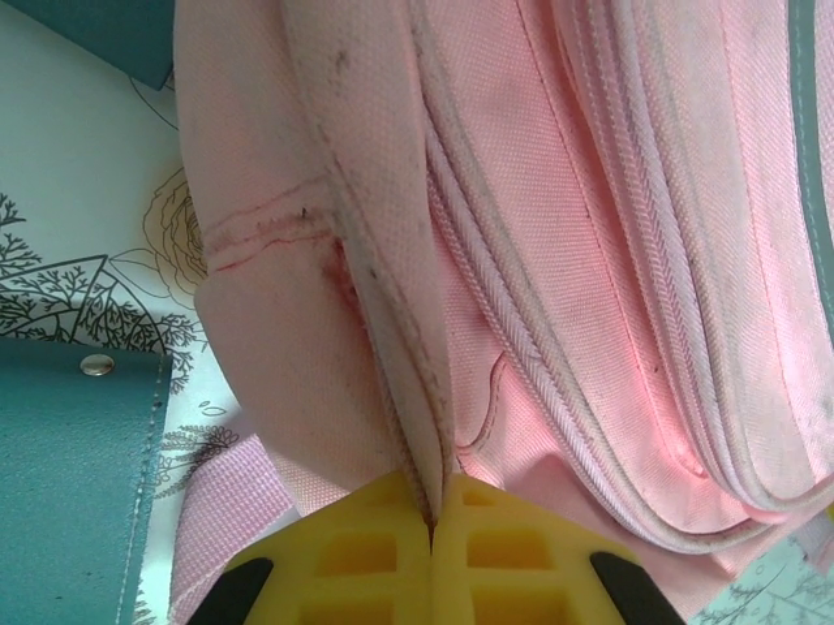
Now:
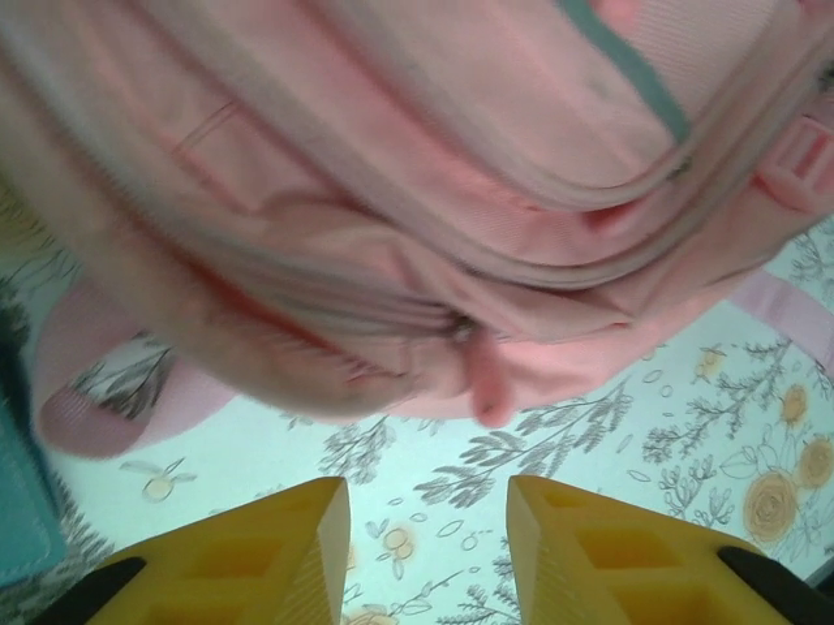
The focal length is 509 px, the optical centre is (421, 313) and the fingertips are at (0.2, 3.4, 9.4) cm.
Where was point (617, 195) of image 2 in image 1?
[792, 506]
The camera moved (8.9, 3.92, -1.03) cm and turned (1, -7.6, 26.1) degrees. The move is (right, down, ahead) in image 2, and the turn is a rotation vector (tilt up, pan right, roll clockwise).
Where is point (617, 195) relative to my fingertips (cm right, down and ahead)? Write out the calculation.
Same point in image 1: (792, 506)
Lens distortion: small
Corrected for the turn = (792, 506) rotated by (-1, 7.6, -26.1) degrees = (966, 317)
Disparity in x = 966 - 617 = 349 px
Pixels from centre = 966 - 421 = 545 px
Depth = (focal length * move right - pixels from centre * move ahead) / disparity = (509 * 8.9 - 545 * (-1.03)) / 349 = (4530.1 - (-561.35)) / 349 = 5091.45 / 349 = 14.6 cm
Right of the camera = (x - centre x) * depth / focal length = (617 - 421) * 14.6 / 509 = 5.6 cm
Down from the camera = (y - centre y) * depth / focal length = (195 - 313) * 14.6 / 509 = -3.4 cm
From the fingertips = (right, down, depth) - fingertips = (5.6, -3.4, 14.6) - (0.2, 3.4, 9.4) = (5.4, -6.8, 5.2) cm
Between the fingers? no
